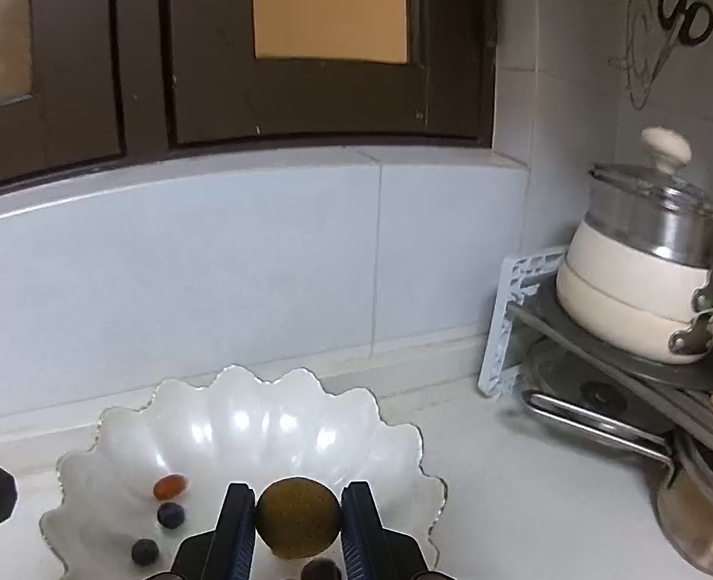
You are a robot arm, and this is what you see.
Q1. Which is the far one, the surface at [463, 335] or the surface at [123, 423]?
[A] the surface at [463, 335] [B] the surface at [123, 423]
A1. [A] the surface at [463, 335]

Q2. The surface at [123, 423] is how far from the surface at [632, 351]?
[A] 44 cm [B] 30 cm [C] 63 cm
A2. [A] 44 cm

Q3. Quick one: depth of the surface at [589, 154]?
[A] 52 cm [B] 91 cm
A3. [A] 52 cm

Q4. How far away from the viewer does the surface at [632, 351] sit?
[A] 34 cm [B] 50 cm
A4. [A] 34 cm

Q5. When you look at this picture and think about how far things are from the camera, which would you say is nearer, the surface at [202, 178] or the surface at [313, 74]?
[A] the surface at [202, 178] [B] the surface at [313, 74]
A5. [A] the surface at [202, 178]

Q6. How far is the surface at [43, 357] from where the picture was taken?
[A] 16 cm [B] 34 cm
A6. [B] 34 cm

